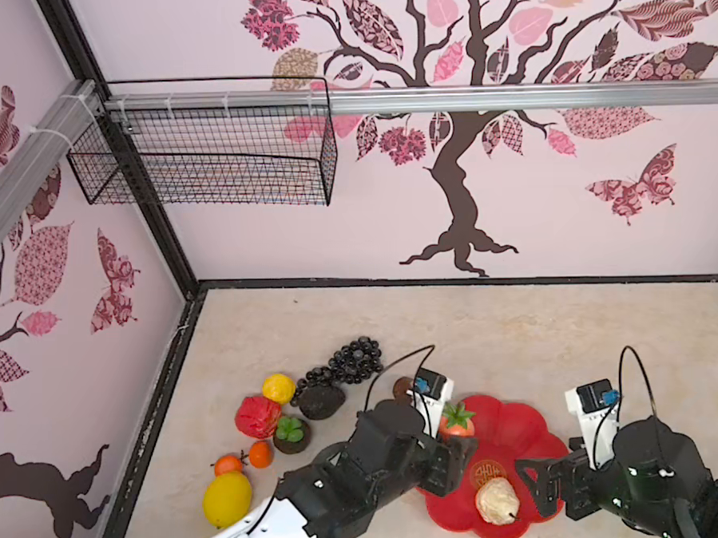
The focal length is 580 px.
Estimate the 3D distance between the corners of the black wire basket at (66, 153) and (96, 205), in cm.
7.9
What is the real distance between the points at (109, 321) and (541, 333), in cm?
78.3
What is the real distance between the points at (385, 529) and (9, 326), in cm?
59.2
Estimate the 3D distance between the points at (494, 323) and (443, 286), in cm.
14.5
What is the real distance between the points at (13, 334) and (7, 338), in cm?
1.2
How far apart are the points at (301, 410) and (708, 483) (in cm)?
66.9
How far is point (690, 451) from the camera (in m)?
0.516
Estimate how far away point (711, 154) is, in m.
1.086
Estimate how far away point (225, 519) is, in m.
0.870
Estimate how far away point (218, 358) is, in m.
1.116
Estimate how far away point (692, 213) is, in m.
1.182
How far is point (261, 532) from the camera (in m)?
0.517
